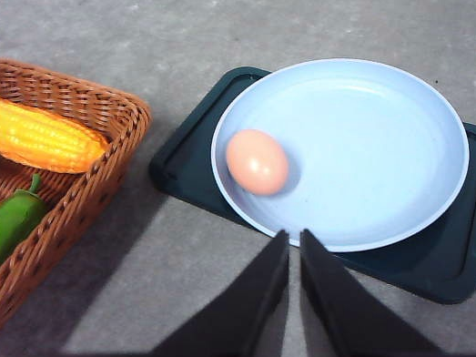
**Is the plate at (372, 139) narrow enough to fit between gripper fingers that open to 16 in? Answer yes or no.**
Yes

**The plate at (372, 139) is the destination. Which way should the basket at (77, 198) be pushed: left or right?**
right

**Assuming the basket at (77, 198) stays put, should the plate at (372, 139) be carried down or up in the picture to reach it?**
down

**In this wrist-camera shot, is the basket at (77, 198) to the right or the left of the black tray at (437, 264)?**
left

**Image-space vertical direction needed to move the basket at (77, 198) onto the black tray at (437, 264): up or down?**
down

